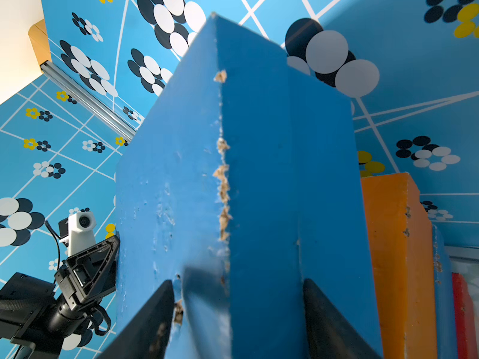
Input: How much more must the gripper move forward for its fingers to be level with the orange box at (399,228) in inches?
Output: 3.7
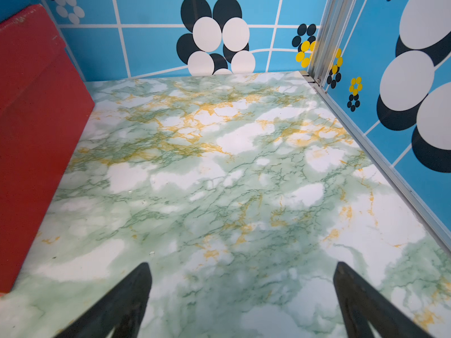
Input: How much more must the gripper move forward for its fingers to be level with the red shoebox at (24,103) in inches?
Output: 4.3
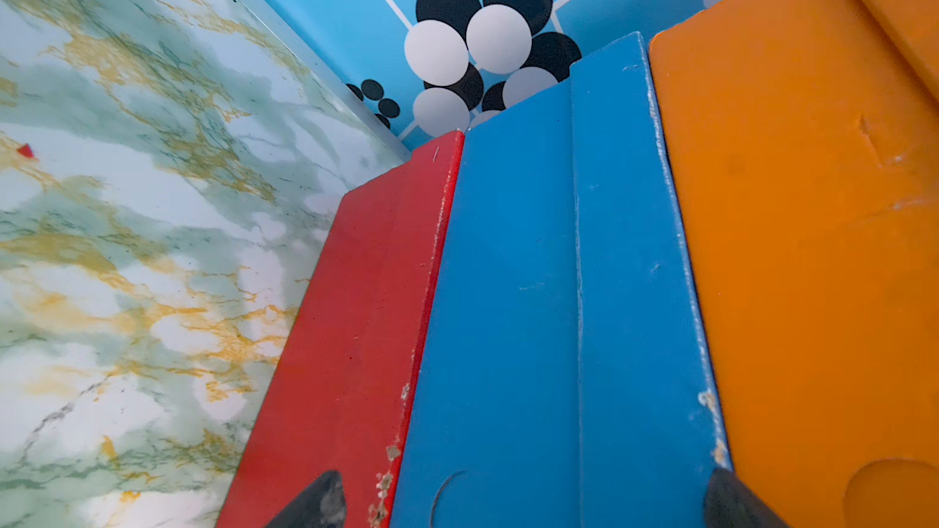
Input: How much more must the gripper move forward for its fingers to be level with the orange box at (869,139) in inches?
Output: 2.5
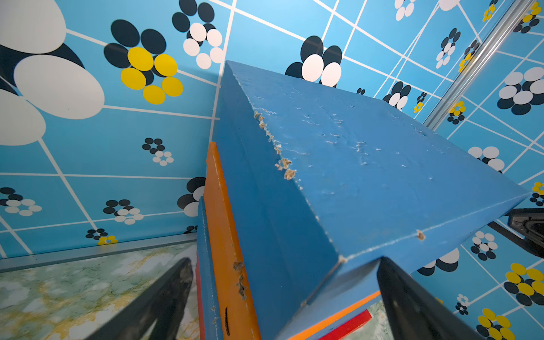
Input: How much more must the gripper move forward for its fingers to be level with the top blue box at (342,177) in inches?
Output: 1.8
